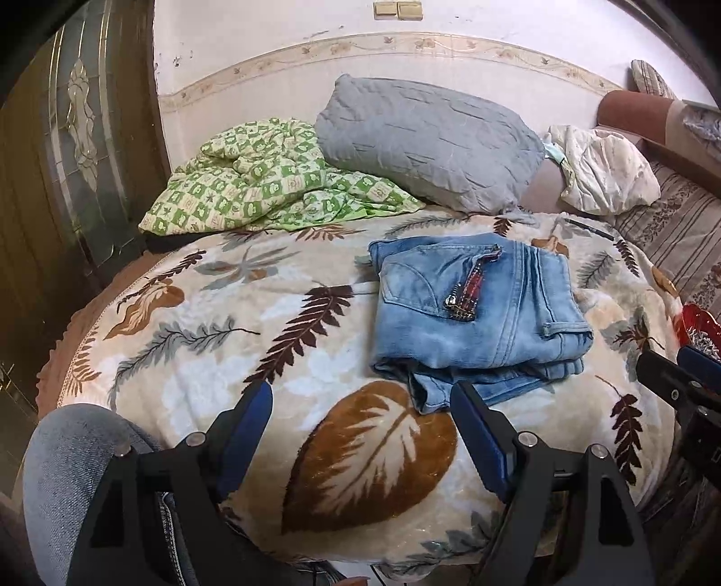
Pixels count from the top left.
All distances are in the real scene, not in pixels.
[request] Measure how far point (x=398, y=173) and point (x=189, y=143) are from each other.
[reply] Approx. 101.4 cm.
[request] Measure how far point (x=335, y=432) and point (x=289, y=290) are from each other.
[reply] Approx. 21.2 cm.
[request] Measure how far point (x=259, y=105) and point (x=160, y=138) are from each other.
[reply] Approx. 48.3 cm.
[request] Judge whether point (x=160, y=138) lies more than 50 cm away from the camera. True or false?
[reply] True.
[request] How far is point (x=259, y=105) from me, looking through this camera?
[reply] Approx. 80.8 cm.
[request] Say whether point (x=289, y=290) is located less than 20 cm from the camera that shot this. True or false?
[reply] False.
